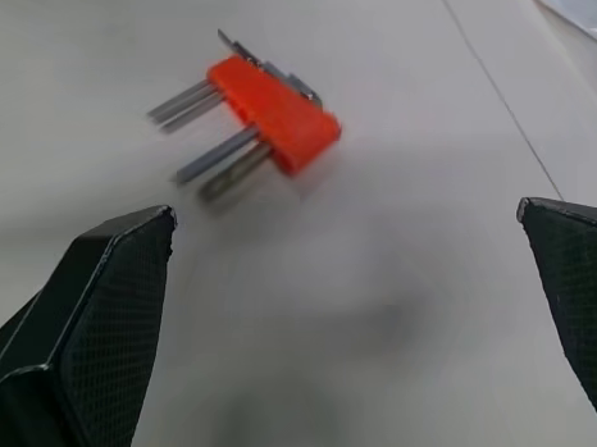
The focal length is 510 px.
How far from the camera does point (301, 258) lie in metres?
0.16

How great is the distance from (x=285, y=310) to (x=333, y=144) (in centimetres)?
7.2

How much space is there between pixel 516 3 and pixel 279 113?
0.21 meters

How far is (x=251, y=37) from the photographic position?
19.7 centimetres

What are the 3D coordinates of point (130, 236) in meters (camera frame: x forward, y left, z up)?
(0.079, 0.026, -0.002)

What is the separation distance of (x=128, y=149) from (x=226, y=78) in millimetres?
46

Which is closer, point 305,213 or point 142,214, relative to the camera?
point 142,214

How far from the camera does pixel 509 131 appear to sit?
0.24 meters

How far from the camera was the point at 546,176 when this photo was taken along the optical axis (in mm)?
236

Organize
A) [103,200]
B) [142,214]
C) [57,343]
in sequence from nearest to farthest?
[57,343]
[142,214]
[103,200]

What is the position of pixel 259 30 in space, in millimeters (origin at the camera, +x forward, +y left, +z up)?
(200, 16, 79)

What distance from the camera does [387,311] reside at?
6.34 inches

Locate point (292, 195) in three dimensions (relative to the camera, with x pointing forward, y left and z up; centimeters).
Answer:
(17.1, 0.2, 1.0)

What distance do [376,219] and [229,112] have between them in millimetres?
64

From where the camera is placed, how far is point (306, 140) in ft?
0.58

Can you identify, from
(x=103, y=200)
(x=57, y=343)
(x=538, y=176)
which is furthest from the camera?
(x=538, y=176)

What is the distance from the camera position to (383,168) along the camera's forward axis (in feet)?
0.63

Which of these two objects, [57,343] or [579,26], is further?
[579,26]

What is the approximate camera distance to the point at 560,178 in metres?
0.24

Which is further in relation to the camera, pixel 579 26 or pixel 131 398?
pixel 579 26

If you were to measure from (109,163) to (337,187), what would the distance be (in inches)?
3.03

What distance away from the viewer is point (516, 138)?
0.789 ft

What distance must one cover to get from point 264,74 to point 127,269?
0.409 ft
